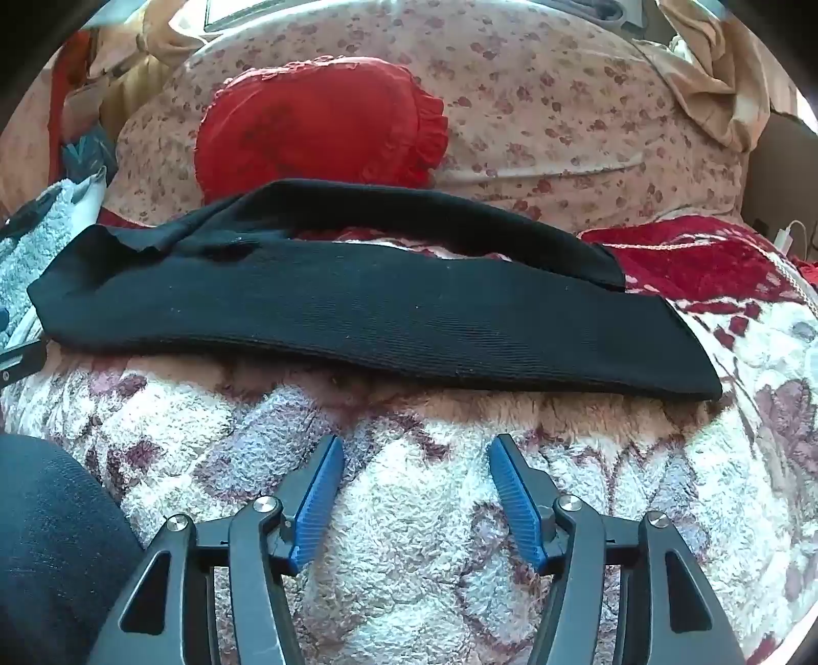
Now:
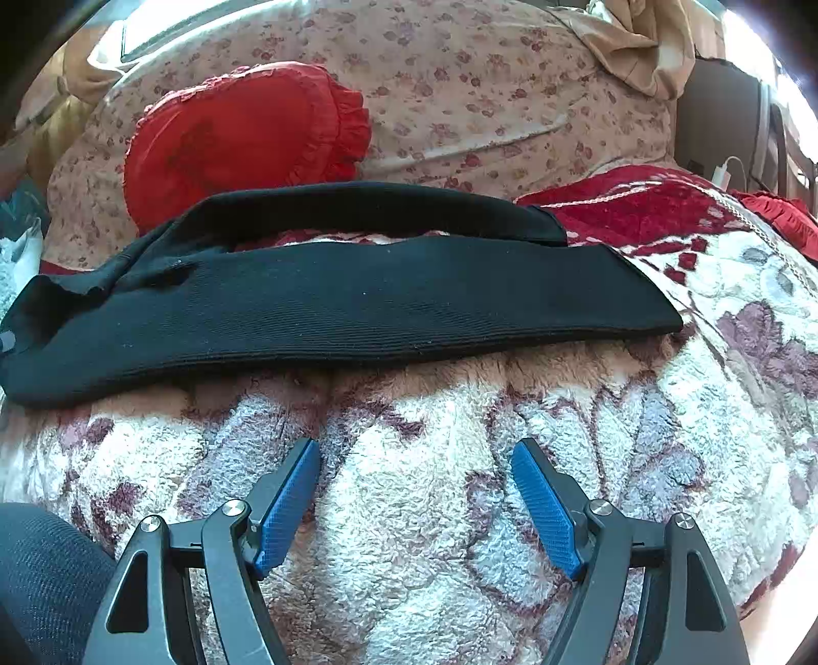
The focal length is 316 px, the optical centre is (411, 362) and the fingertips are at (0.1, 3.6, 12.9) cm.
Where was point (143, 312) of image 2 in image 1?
[197, 281]
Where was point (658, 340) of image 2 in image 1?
[695, 406]
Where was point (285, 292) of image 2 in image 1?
[340, 290]
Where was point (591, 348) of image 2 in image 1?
[628, 402]
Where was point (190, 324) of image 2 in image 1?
[242, 303]
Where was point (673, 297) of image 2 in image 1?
[718, 362]
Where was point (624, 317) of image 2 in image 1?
[666, 375]
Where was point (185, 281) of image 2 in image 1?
[244, 259]
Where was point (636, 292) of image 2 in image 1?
[683, 351]
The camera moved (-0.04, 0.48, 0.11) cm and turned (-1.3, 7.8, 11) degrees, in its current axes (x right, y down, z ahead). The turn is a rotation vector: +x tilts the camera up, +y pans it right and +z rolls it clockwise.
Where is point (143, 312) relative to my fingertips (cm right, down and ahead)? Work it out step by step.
Match in image 1: (197, 281)
Lens distortion: too large to triangulate
Depth ≈ 15.4 cm
Right of the camera ≈ -18.1 cm
Down from the camera ≈ -3.4 cm
From the fingertips = (right, down, depth) - fingertips = (-18.1, -3.4, 15.4) - (0.1, 3.6, 12.9) = (-18.2, -7.0, 2.5) cm
Would the fingertips close on that exact spot? no
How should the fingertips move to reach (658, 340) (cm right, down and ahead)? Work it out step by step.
Match in image 1: (695, 406)
Lens distortion: too large to triangulate
Depth ≈ 14.8 cm
Right of the camera ≈ 15.0 cm
Down from the camera ≈ -1.3 cm
From the fingertips = (right, down, depth) - fingertips = (15.0, -1.3, 14.8) - (0.1, 3.6, 12.9) = (14.9, -4.9, 1.9) cm
Would the fingertips close on that exact spot? no
